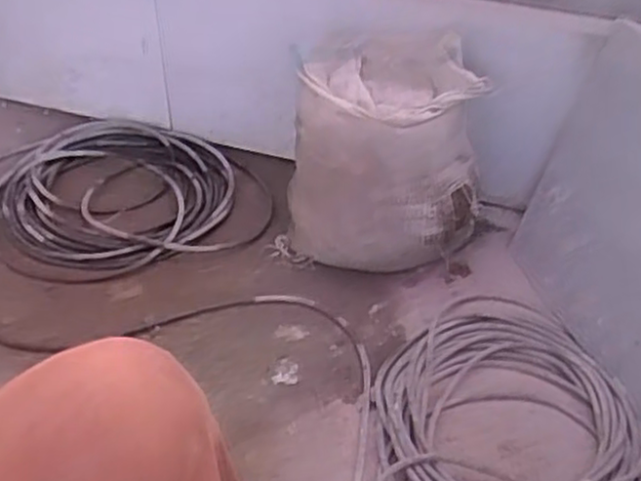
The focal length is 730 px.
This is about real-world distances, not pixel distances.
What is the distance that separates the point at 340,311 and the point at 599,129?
1.560 feet

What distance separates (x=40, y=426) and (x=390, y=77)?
96.2cm

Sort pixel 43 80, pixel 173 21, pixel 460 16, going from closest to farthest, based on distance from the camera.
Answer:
pixel 460 16, pixel 173 21, pixel 43 80

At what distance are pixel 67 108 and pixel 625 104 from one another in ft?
3.642

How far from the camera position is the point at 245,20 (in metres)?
1.314

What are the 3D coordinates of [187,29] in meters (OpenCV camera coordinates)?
(-0.244, -0.388, 1.356)

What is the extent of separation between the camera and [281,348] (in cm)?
106.0

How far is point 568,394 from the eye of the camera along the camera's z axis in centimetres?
99.2

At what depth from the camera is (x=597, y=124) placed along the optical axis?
3.554ft

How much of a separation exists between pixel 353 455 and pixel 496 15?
0.702 metres

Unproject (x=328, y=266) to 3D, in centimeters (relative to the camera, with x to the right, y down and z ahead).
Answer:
(1.3, 4.3, 119.1)

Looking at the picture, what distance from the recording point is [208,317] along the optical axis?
1.112m

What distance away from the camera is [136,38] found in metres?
1.409

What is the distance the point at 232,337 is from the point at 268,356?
67mm

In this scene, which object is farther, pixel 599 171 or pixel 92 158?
pixel 92 158

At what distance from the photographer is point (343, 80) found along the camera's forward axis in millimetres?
1141

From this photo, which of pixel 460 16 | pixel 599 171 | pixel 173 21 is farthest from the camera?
pixel 173 21

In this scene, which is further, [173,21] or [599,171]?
[173,21]

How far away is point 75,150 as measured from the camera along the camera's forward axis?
1.411m

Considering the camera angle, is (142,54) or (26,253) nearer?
(26,253)

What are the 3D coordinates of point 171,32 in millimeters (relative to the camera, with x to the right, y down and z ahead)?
(-276, -386, 1369)

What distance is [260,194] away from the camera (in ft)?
4.450

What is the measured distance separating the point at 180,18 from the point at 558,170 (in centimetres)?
72.0
